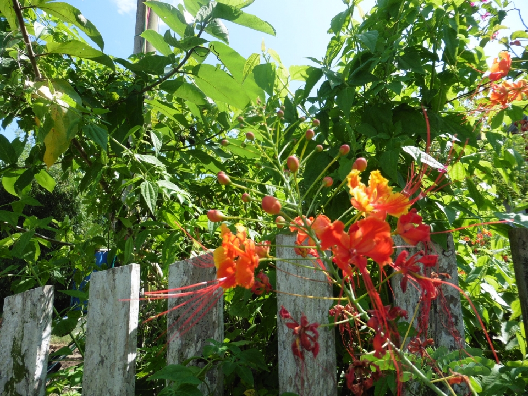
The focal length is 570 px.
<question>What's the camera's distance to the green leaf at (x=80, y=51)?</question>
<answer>0.971 m</answer>
